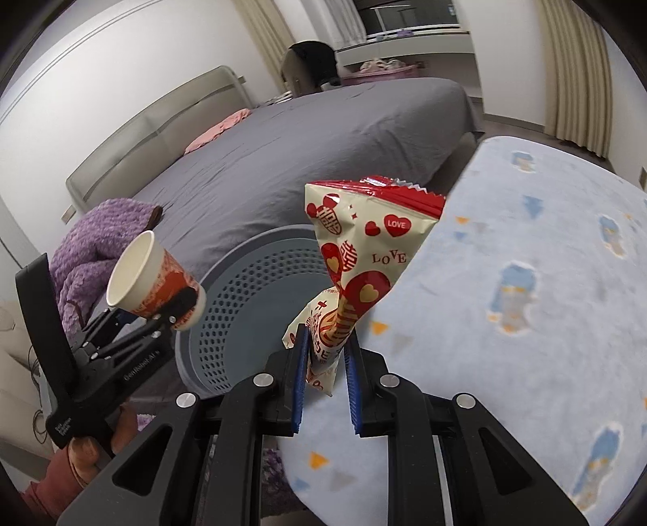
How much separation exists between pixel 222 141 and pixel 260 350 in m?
1.35

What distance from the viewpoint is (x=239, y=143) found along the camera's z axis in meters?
0.93

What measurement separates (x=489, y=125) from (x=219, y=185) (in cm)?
186.6

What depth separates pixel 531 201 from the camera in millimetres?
248

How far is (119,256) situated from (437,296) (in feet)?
2.56

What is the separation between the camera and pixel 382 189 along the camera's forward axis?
0.07 metres

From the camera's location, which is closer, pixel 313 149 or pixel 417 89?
pixel 313 149

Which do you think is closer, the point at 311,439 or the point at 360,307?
the point at 360,307

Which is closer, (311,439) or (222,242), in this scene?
(311,439)

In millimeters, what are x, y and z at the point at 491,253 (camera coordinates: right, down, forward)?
(183, -26, 230)

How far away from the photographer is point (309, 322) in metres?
0.12

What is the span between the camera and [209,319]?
353mm

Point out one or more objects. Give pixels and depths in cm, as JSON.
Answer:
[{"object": "basket", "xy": [251, 291], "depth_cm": 41.3}, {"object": "light blue patterned cloth", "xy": [526, 304], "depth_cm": 18.1}]

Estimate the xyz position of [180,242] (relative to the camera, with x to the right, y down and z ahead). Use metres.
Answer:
(-0.294, -0.068, 0.444)

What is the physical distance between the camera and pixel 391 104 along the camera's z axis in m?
0.62

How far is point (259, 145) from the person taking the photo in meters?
0.73

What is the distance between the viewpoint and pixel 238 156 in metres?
0.74

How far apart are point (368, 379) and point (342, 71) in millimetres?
2893
